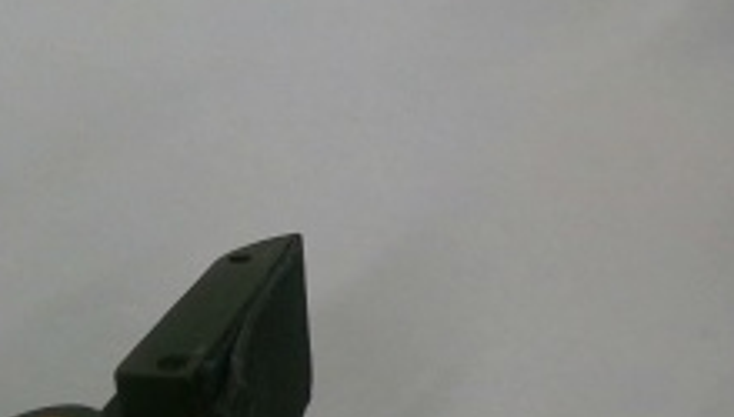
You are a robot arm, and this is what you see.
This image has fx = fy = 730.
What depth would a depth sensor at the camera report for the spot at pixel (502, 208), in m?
approximately 0.212 meters
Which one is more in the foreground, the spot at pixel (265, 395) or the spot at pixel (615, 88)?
the spot at pixel (265, 395)
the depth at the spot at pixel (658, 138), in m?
approximately 0.241 meters
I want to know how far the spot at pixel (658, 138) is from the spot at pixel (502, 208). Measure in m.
approximately 0.071 meters
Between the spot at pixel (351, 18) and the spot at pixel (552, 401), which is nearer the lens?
the spot at pixel (552, 401)
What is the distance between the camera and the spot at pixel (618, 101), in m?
approximately 0.248 meters
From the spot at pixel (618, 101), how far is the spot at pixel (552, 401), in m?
approximately 0.118 meters
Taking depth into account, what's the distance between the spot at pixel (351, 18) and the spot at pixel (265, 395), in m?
approximately 0.180 meters
